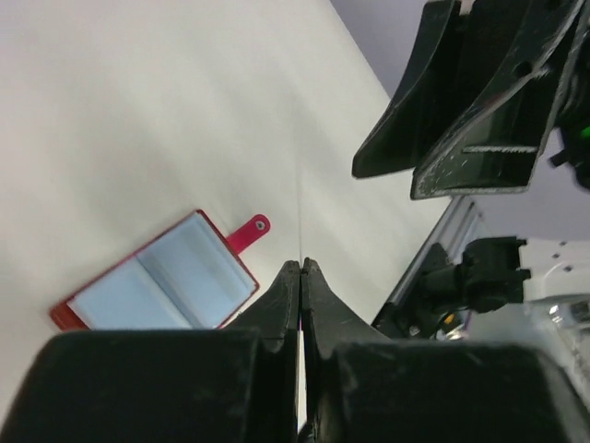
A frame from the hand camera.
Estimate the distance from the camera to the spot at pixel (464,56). 22 centimeters
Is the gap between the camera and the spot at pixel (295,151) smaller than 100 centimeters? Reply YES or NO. YES
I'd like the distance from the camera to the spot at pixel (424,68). 21 centimeters
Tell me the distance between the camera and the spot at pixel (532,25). 17 centimeters
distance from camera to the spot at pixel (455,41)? 21 centimeters
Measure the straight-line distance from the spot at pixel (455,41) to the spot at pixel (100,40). 33 centimeters
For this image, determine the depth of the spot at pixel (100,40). 35 centimeters
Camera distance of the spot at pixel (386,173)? 21 centimeters
